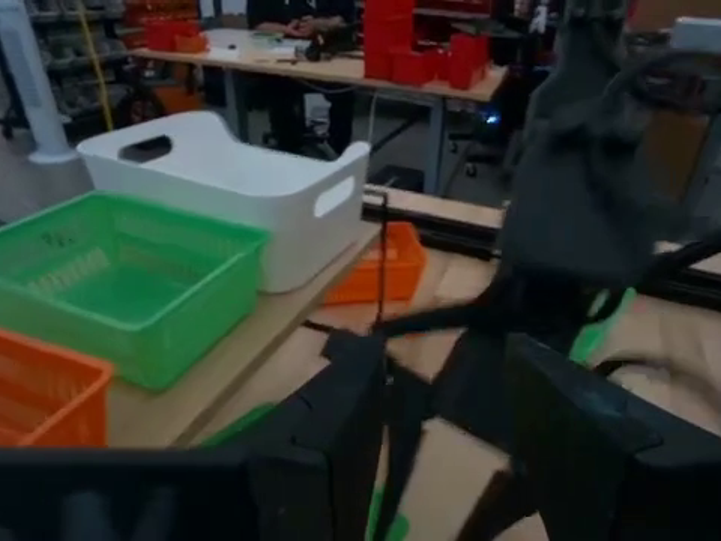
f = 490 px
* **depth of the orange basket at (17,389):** 23 centimetres
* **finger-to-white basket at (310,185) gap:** 23 centimetres
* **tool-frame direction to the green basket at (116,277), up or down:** Down
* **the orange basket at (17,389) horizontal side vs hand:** Left
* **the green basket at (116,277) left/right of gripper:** Left
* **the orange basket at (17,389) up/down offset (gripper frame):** 7 centimetres down
